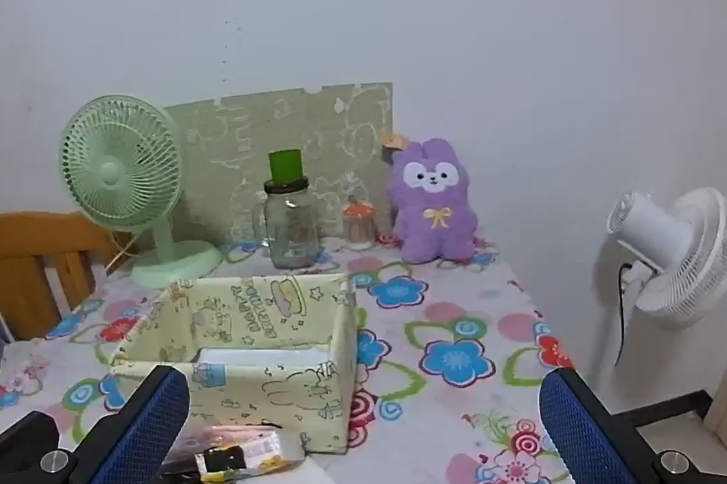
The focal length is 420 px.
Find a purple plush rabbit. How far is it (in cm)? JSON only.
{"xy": [437, 223], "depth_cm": 65.4}
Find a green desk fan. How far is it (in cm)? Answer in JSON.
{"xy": [120, 146], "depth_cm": 51.9}
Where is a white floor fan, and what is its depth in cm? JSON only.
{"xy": [689, 248], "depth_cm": 59.5}
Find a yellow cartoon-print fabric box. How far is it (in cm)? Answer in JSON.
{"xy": [280, 311], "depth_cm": 43.7}
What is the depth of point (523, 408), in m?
0.356
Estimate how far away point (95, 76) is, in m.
0.679
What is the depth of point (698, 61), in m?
0.665
